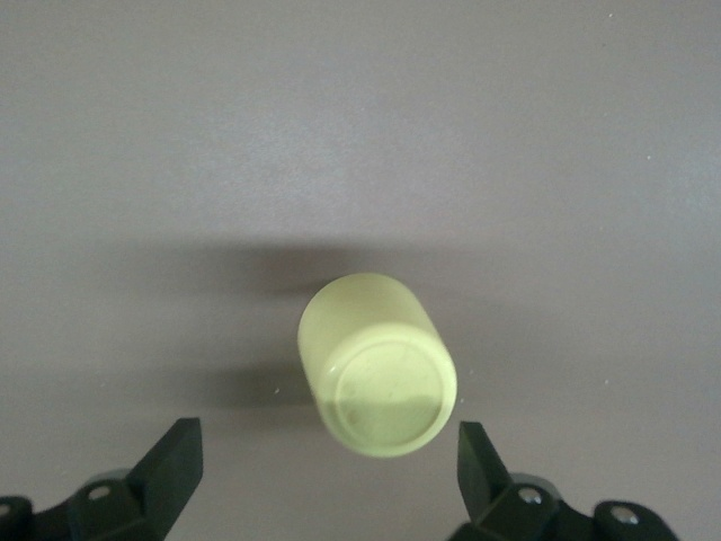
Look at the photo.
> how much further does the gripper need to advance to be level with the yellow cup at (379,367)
0.9 cm ahead.
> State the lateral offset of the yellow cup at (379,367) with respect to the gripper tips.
It's 1.7 cm to the right.
